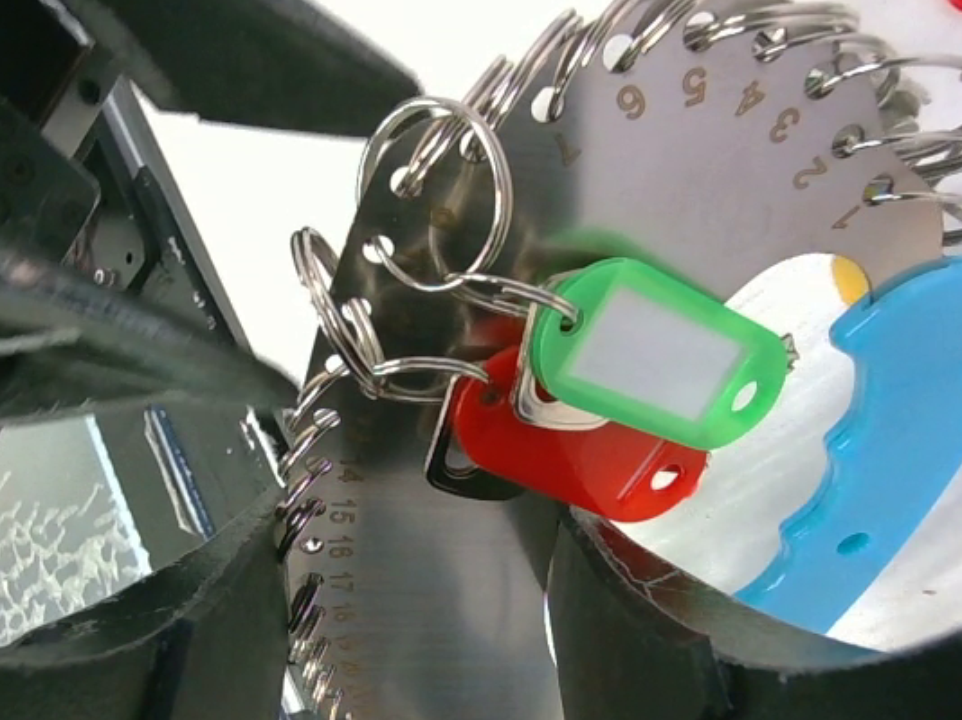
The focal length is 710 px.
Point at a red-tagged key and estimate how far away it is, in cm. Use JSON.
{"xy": [618, 472], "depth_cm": 11.7}
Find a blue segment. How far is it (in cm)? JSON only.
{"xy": [926, 344], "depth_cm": 11.2}
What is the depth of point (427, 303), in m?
0.10
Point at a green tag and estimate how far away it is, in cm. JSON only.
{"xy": [658, 359], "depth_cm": 10.6}
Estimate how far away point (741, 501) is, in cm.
19.3
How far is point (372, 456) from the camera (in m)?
0.11
